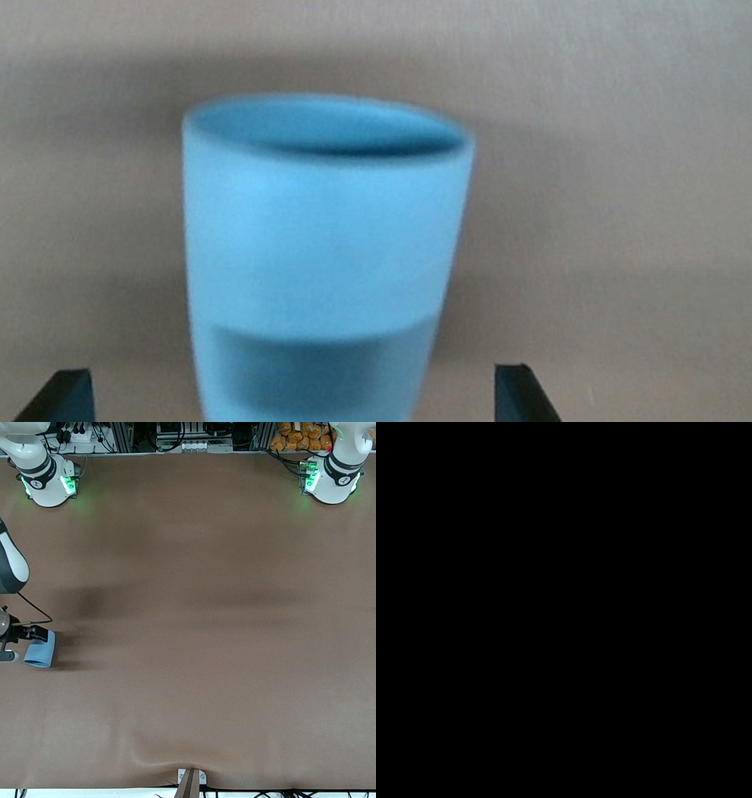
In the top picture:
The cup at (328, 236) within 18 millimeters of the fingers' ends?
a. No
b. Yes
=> a
